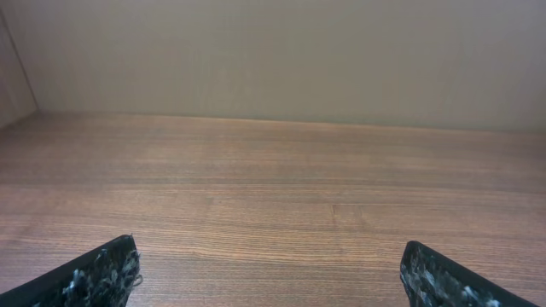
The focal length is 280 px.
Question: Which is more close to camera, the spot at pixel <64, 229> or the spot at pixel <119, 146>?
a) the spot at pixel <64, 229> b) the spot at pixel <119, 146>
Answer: a) the spot at pixel <64, 229>

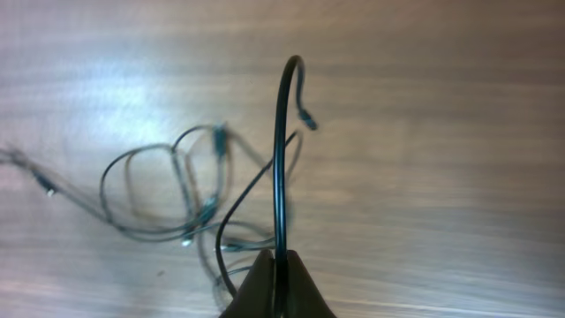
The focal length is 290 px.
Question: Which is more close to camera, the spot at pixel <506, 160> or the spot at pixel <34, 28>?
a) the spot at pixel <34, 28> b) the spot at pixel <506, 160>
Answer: b) the spot at pixel <506, 160>

